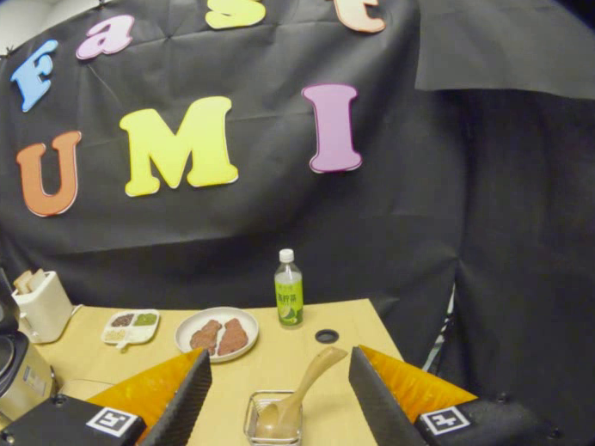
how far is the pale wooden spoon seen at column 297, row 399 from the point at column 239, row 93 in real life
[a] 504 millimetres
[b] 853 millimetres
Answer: b
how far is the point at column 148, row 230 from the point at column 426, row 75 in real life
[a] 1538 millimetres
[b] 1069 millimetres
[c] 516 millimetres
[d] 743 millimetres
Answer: b
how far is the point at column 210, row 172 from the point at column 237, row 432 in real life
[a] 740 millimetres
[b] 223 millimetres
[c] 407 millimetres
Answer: a
